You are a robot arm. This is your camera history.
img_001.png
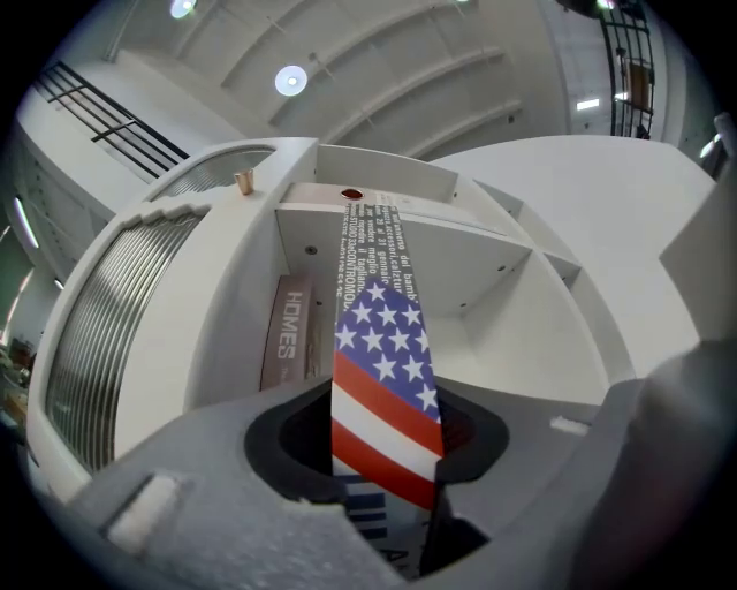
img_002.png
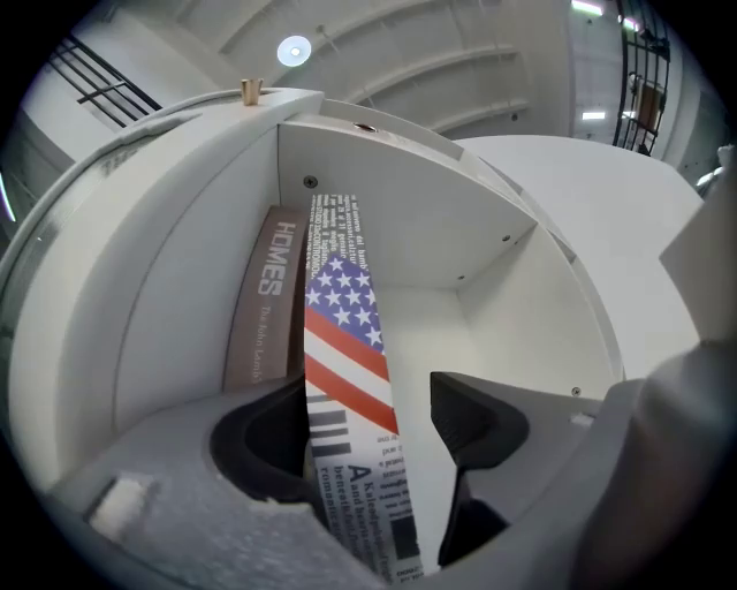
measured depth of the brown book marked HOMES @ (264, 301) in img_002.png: 11 centimeters.
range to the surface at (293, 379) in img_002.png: 6 centimeters.
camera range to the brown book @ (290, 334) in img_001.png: 16 centimeters.
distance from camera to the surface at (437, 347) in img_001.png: 36 centimeters.
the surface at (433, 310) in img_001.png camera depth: 37 centimeters.
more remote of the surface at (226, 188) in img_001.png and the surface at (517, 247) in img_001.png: The surface at (517, 247) in img_001.png.
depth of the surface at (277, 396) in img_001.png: 7 centimeters.
